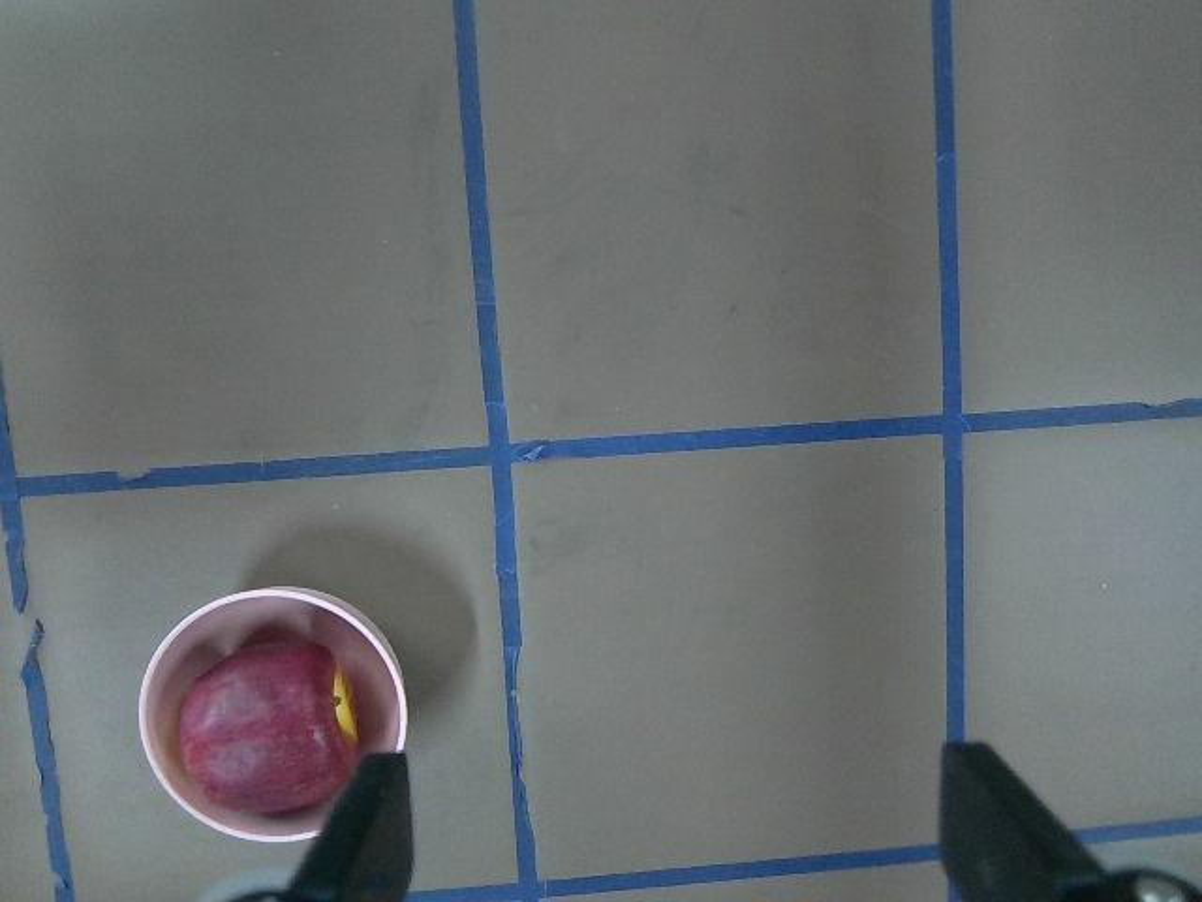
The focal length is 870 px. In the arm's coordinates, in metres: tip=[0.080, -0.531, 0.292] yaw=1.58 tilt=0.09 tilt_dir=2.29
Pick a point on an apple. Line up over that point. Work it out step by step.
Apple: at (269, 741)
Going straight down, the gripper lands at: (597, 539)
Offset right in the picture ≈ -0.148 m
Offset up in the picture ≈ -0.075 m
Picture right, in the arm's axes = (cos(yaw), sin(yaw)) = (cos(1.58), sin(1.58)) = (-0.009, 1.000)
Picture up, in the arm's axes = (-sin(yaw), cos(yaw)) = (-1.000, -0.009)
Move = offset right × picture right + offset up × picture up = -0.148 × (-0.009, 1.000) + (-0.075) × (-1.000, -0.009) = (0.076, -0.147) m
Goal = tip + move = (0.080, -0.531) + (0.076, -0.147) = (0.156, -0.678) m
Length of the move = √(0.076² + (-0.147)²) = 0.165 m
Lined up to begin with (within 0.02 m)? 0.165 ≥ 0.02, so no
